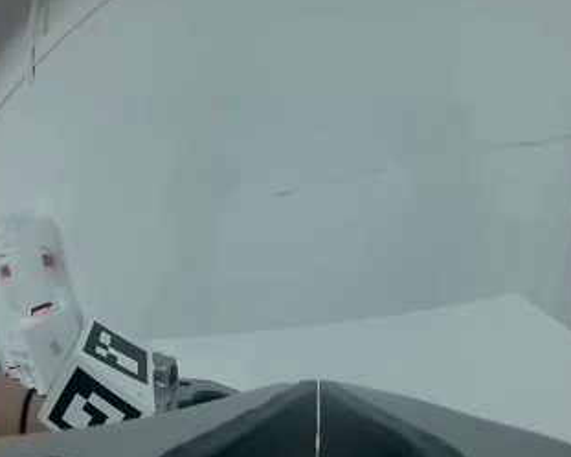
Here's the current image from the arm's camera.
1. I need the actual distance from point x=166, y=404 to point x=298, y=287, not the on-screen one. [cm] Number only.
65.1
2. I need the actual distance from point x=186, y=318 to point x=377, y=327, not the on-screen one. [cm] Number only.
73.0
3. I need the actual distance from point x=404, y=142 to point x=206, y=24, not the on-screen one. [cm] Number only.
76.0
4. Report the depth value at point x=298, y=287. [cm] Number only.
82.4
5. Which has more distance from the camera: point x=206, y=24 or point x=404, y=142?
point x=206, y=24
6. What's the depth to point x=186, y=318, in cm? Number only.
95.7
